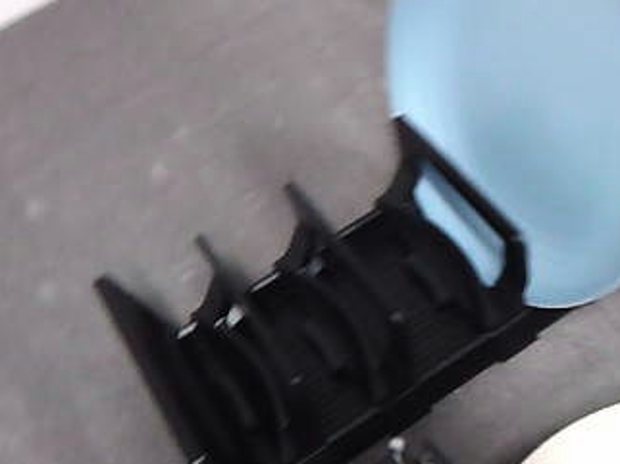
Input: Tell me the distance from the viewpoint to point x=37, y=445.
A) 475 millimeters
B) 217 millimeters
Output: A
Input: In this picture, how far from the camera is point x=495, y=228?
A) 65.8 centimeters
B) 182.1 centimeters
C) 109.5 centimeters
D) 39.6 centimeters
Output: D
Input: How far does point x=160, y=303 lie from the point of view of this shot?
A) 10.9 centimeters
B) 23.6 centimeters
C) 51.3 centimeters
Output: C
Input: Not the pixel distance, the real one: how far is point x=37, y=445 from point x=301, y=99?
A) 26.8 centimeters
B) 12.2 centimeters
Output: A
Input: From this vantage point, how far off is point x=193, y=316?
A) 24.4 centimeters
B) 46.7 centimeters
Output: B
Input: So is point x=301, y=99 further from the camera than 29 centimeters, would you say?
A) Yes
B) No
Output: A
